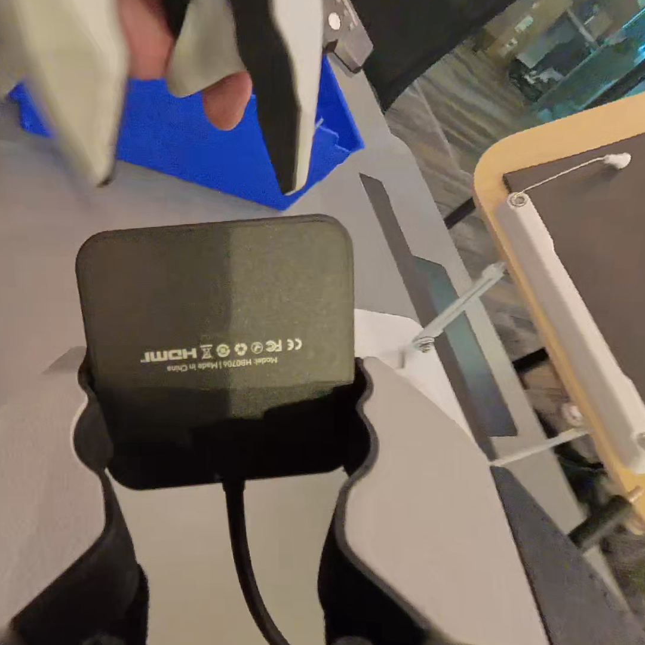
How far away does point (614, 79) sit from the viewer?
576.9 centimetres

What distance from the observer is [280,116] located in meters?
0.15

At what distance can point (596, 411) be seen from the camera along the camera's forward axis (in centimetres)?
35.0

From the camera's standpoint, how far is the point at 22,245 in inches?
11.76

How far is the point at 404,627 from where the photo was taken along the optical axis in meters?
0.06

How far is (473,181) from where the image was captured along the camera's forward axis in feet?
1.47

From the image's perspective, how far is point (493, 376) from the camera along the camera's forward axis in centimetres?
66.8

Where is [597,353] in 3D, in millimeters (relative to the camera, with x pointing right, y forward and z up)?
(167, 350, -26)

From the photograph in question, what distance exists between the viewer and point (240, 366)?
0.11 metres

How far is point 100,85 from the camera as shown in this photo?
10.1 cm
